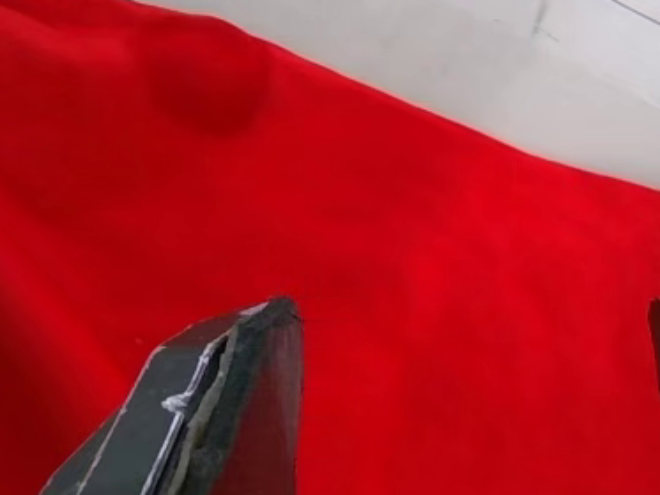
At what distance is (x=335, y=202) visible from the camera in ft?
0.569

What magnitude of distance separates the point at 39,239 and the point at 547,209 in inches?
4.86

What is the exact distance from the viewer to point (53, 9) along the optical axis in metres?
0.187

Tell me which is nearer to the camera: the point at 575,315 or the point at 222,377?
the point at 222,377

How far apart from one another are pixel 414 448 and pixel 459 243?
5.1 cm

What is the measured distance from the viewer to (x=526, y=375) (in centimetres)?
15.9

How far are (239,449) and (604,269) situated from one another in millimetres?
131

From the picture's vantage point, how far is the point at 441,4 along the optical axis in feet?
0.662

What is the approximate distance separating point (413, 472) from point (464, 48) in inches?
4.64

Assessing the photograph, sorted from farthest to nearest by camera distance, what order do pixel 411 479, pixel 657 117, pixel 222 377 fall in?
pixel 657 117 > pixel 411 479 > pixel 222 377

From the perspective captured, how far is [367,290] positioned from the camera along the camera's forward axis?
16.5cm

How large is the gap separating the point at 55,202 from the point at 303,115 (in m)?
0.062

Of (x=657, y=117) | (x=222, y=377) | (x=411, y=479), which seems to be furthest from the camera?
(x=657, y=117)

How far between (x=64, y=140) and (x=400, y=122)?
0.083 meters

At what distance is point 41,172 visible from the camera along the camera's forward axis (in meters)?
0.172

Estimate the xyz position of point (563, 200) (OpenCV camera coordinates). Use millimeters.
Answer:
(62, -12, 179)

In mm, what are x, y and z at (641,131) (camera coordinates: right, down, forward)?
(89, -33, 189)

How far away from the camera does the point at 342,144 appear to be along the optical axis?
0.179m

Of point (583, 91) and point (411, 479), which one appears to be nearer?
point (411, 479)

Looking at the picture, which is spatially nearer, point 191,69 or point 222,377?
point 222,377

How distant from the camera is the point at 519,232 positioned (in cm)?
17.4

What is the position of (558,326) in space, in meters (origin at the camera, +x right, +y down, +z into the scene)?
(0.056, 0.019, 0.164)

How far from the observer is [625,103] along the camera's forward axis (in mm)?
192
